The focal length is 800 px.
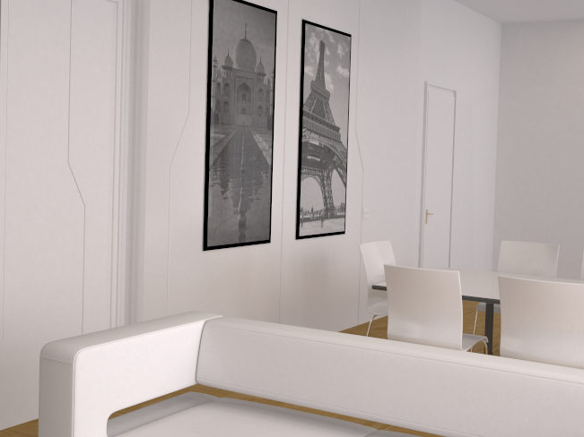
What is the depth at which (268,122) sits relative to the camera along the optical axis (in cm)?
604

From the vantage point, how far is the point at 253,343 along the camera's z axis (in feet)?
10.3

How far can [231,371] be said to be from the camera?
10.4ft

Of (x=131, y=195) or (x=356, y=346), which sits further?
(x=131, y=195)

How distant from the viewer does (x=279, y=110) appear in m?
6.18

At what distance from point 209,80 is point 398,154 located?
299 cm

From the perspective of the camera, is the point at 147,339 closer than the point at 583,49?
Yes

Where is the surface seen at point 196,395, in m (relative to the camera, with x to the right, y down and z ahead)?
(-0.40, 0.75, 3.45)

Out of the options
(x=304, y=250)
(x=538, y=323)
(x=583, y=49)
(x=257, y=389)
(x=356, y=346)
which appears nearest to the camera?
(x=356, y=346)

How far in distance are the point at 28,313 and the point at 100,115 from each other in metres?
1.24

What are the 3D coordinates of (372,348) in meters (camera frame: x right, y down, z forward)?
(0.29, 0.47, 2.86)

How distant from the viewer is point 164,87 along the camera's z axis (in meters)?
5.12

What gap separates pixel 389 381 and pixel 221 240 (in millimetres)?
3026

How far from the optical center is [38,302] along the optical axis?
4.64 metres

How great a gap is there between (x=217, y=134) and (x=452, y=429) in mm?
3349

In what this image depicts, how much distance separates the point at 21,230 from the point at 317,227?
2767 millimetres

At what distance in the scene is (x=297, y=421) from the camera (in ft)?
10.0

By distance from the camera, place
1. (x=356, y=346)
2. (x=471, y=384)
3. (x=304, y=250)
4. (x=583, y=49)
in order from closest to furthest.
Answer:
(x=471, y=384) < (x=356, y=346) < (x=304, y=250) < (x=583, y=49)

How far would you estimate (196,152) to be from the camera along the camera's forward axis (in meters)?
5.41

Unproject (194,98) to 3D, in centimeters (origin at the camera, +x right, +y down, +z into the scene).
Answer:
(-65, -81, 536)

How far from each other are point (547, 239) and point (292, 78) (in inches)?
219

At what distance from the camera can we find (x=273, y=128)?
6.11m

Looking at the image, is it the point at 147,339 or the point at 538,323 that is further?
the point at 538,323
